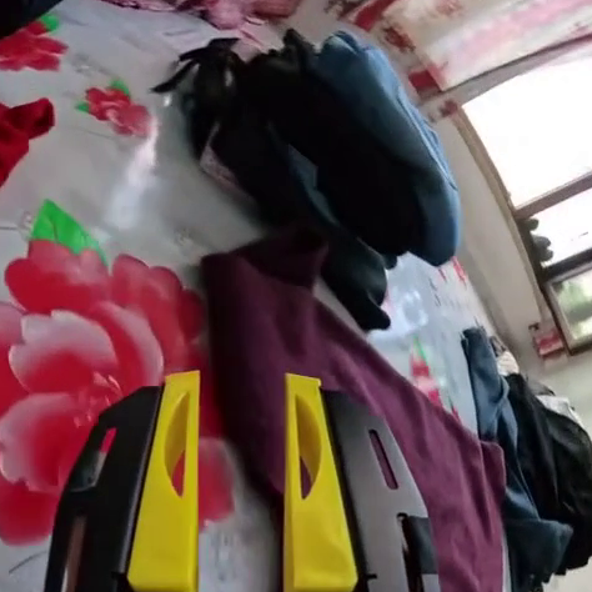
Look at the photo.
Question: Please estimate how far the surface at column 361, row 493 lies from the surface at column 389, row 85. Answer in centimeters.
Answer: about 38.2 cm

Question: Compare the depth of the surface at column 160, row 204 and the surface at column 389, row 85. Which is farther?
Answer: the surface at column 389, row 85

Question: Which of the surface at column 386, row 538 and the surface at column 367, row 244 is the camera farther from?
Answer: the surface at column 367, row 244

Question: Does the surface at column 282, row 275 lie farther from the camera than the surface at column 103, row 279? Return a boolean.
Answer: true

